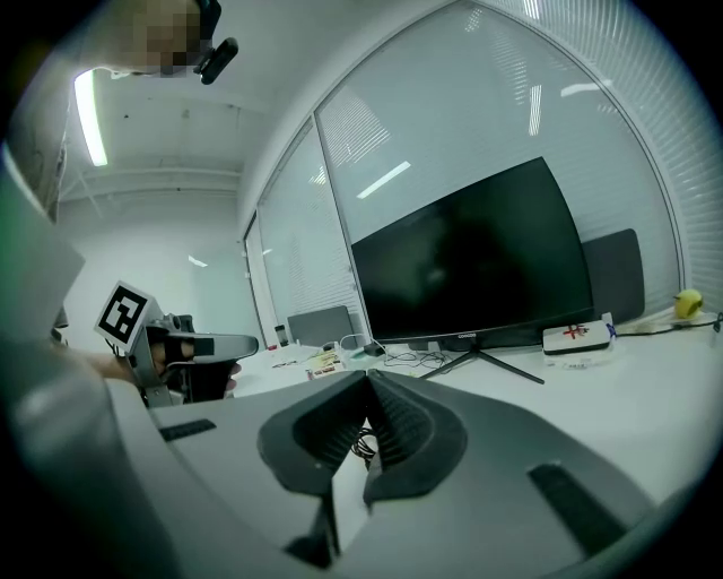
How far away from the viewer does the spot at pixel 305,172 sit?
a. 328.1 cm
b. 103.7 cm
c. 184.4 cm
b
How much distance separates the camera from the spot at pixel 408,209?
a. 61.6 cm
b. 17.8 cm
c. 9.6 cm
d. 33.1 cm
a
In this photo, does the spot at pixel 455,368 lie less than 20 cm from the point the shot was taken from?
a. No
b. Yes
a
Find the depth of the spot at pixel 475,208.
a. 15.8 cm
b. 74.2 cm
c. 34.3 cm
c
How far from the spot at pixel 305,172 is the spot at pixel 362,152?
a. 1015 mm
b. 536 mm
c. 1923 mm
b
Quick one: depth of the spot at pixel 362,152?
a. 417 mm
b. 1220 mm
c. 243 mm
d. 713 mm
d
